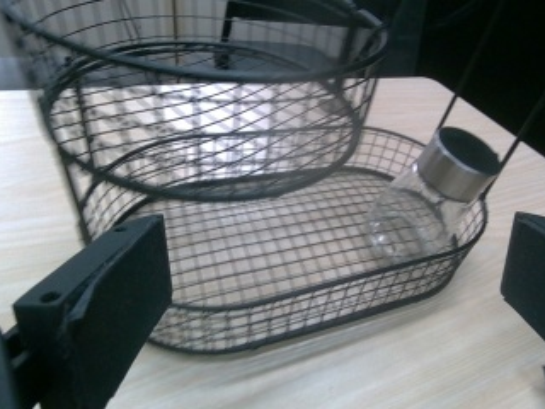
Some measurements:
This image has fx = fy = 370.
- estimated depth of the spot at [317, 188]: 37.6cm
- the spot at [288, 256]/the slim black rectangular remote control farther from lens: can't see any slim black rectangular remote control
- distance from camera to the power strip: not visible
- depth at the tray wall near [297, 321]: 26.2cm
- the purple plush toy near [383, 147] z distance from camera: no purple plush toy in view
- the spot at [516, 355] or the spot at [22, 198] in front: the spot at [516, 355]
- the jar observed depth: 25.6cm
